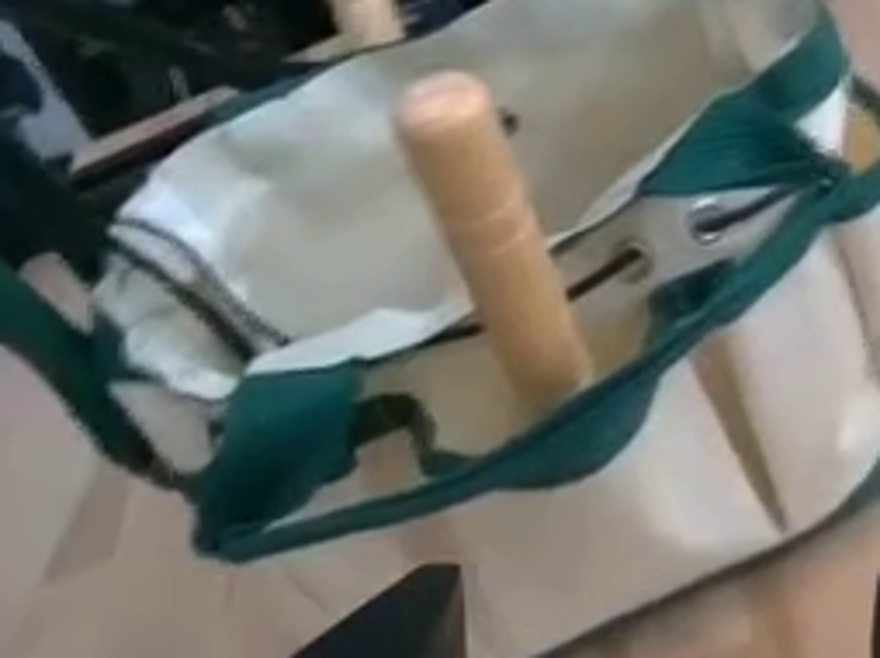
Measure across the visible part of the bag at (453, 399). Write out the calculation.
Physical span ≈ 17.3 cm
Edge pixels: (337, 67), (542, 652)
Apparent span = √((542 − 337)² + (652 − 67)²) = 620 px
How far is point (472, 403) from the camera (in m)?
0.23
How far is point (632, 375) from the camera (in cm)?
21.5
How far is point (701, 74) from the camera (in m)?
0.32
